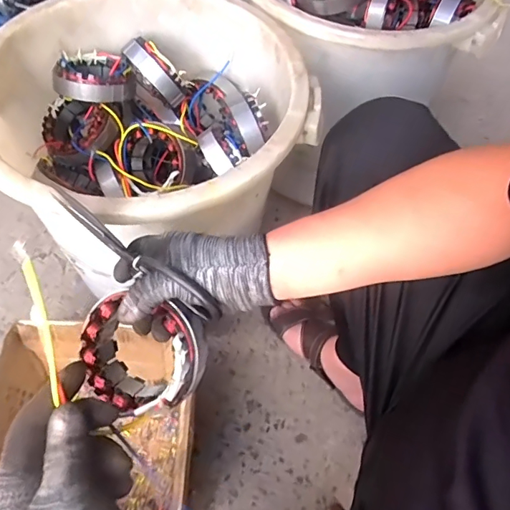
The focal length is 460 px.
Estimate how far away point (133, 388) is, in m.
0.405
